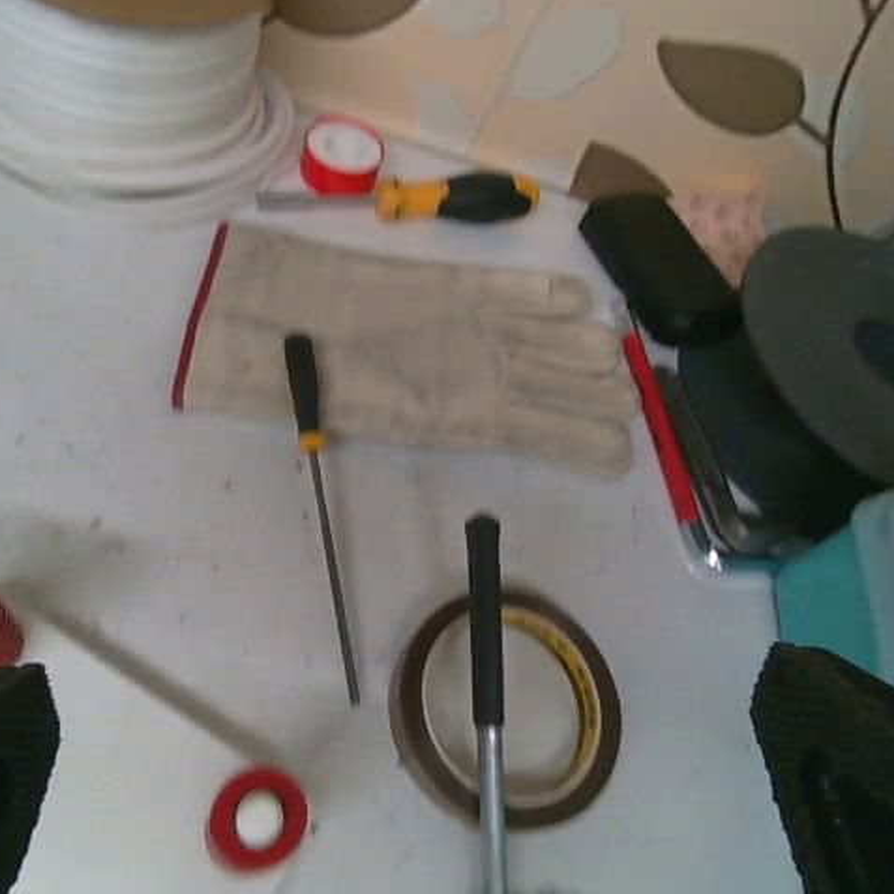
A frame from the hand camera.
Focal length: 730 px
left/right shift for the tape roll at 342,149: 1.4 in to the left
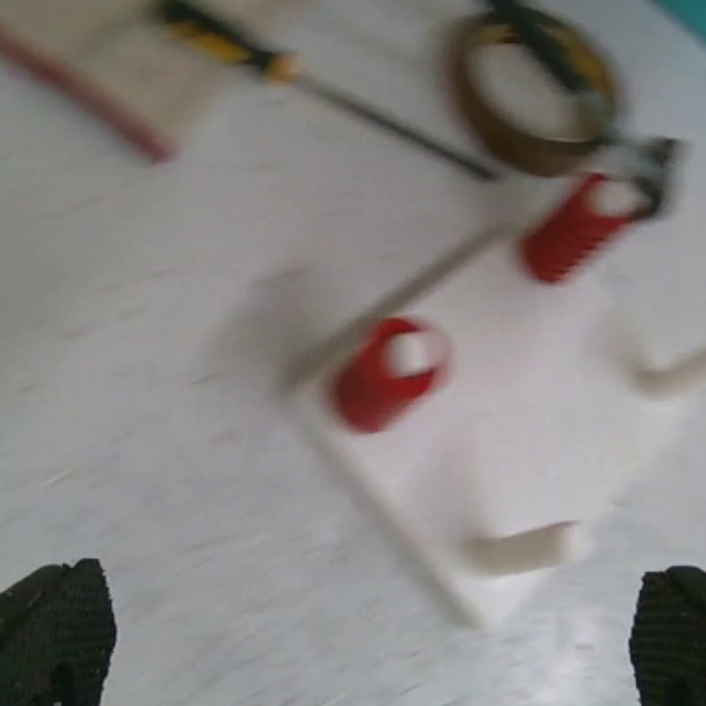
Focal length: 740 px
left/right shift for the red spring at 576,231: 3.2 in to the right
